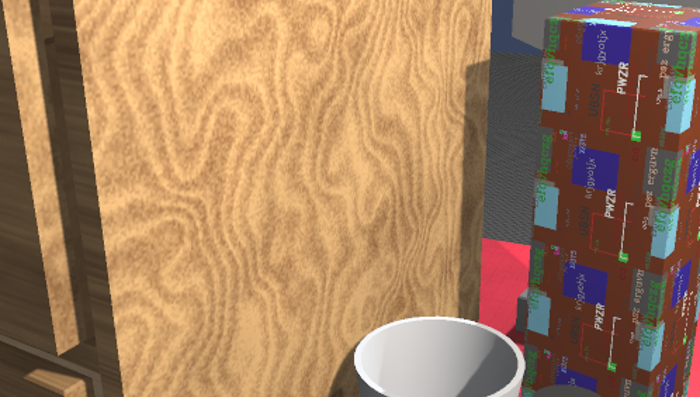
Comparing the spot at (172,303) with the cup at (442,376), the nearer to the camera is the spot at (172,303).
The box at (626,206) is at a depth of 16.4 inches.
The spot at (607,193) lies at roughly 16.5 inches from the camera.
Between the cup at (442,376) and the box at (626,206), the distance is 4.8 inches.
